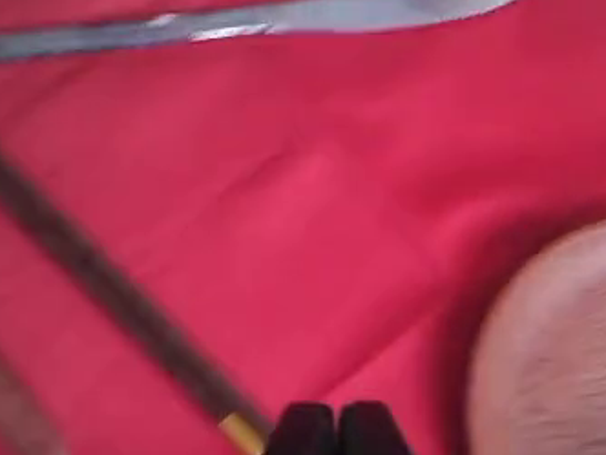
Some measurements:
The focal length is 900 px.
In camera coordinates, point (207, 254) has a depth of 29.8 centimetres.
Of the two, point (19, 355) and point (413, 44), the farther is point (413, 44).
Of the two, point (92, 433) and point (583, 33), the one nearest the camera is point (92, 433).
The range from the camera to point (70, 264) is 29.3 centimetres.
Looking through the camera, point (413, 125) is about 32.0 centimetres away.
